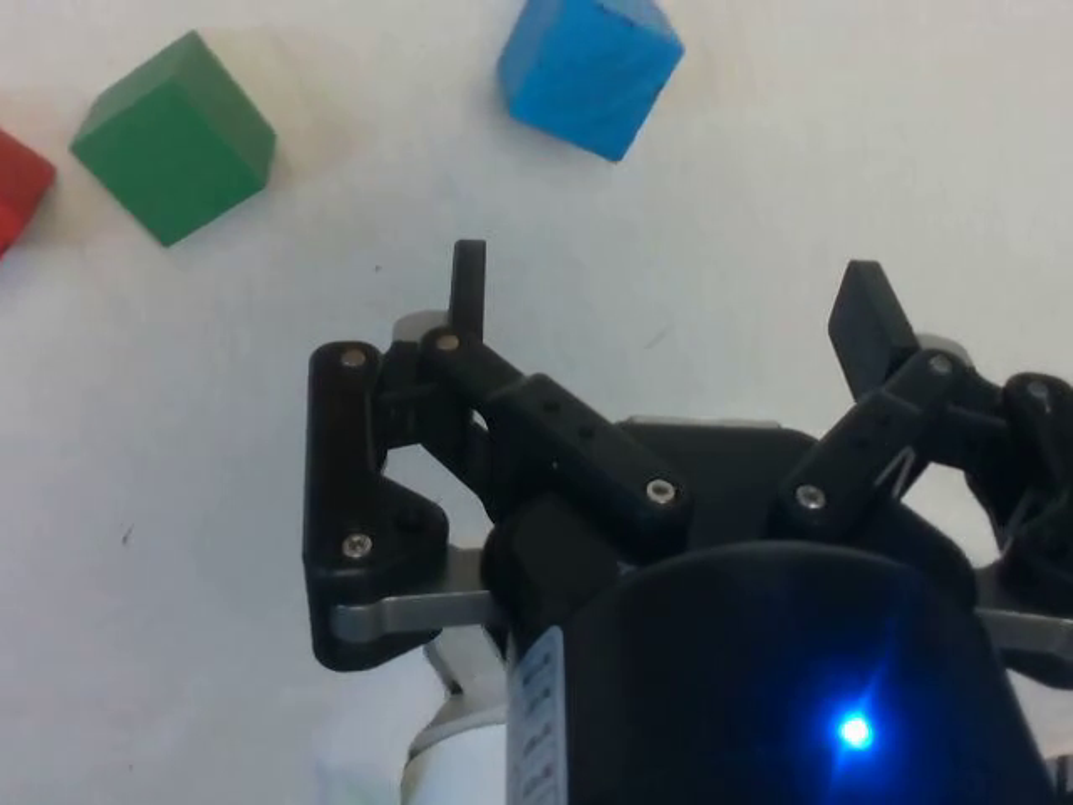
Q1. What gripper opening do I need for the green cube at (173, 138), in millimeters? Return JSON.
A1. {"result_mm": 66}

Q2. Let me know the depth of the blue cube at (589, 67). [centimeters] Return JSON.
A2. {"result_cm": 36.6}

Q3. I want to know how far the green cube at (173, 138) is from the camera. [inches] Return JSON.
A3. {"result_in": 14.5}

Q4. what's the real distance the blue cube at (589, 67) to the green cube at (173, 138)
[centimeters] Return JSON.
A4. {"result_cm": 15.1}

